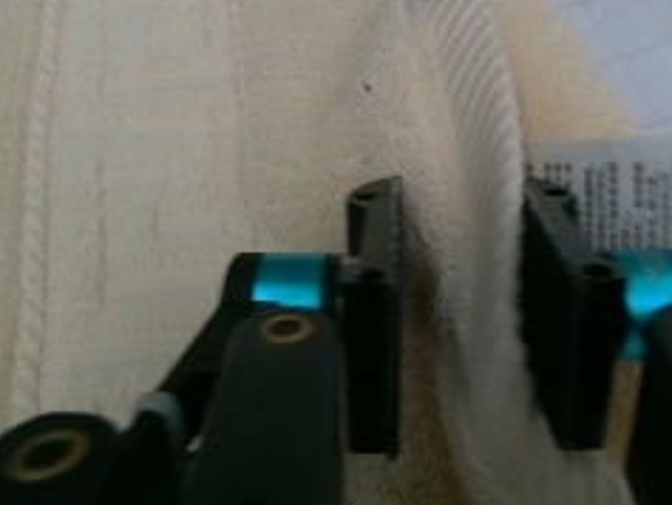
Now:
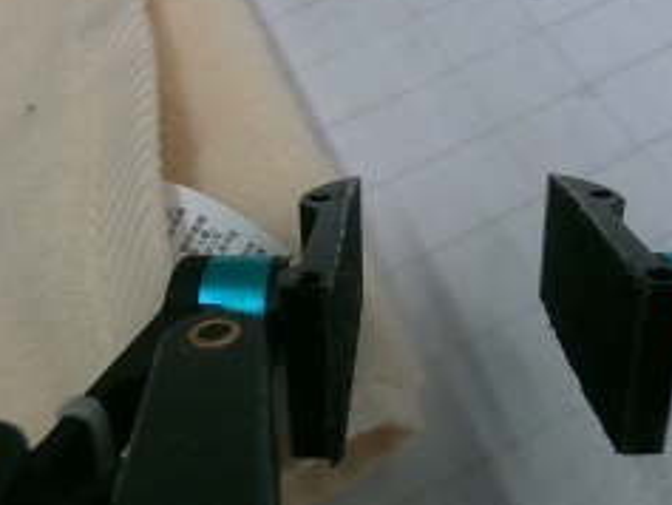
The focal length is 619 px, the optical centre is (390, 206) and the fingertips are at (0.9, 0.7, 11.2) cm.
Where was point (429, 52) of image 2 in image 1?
out of view
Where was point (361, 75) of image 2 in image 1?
[651, 83]
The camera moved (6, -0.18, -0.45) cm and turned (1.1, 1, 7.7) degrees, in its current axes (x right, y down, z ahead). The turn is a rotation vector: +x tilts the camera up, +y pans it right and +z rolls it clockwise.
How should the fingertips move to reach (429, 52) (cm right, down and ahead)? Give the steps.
Same point in image 1: out of view, so can't triangulate
Depth by eye ≈ 14.8 cm
Right of the camera = (x − centre x) × depth / focal length = (429 − 390) × 14.8 / 619 = 0.9 cm
Down from the camera = (y − centre y) × depth / focal length = (52 − 206) × 14.8 / 619 = -3.7 cm
From the fingertips = (right, down, depth) − fingertips = (0.9, -3.7, 14.8) − (0.9, 0.7, 11.2) = (0.0, -4.4, 3.6) cm
Between the fingers? no
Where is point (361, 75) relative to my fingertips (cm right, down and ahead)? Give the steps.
Same point in image 1: (651, 83)
Lens distortion: small
Corrected for the turn = (651, 83) rotated by (-1.1, -1, -7.7) degrees = (620, 63)
Shift in x = 620 − 361 = 259 px
Pixels from centre = 620 − 390 = 230 px
Depth = (focal length × move right − pixels from centre × move ahead) / shift = (619 × 6 − 230 × (-0.45)) / 259 = (3714 − (-103.5)) / 259 = 3817.5 / 259 = 14.7 cm
Right of the camera = (x − centre x) × depth / focal length = (361 − 390) × 14.7 / 619 = -0.7 cm
Down from the camera = (y − centre y) × depth / focal length = (75 − 206) × 14.7 / 619 = -3.1 cm
From the fingertips = (right, down, depth) − fingertips = (-0.7, -3.1, 14.7) − (0.9, 0.7, 11.2) = (-1.6, -3.8, 3.5) cm
Between the fingers? no
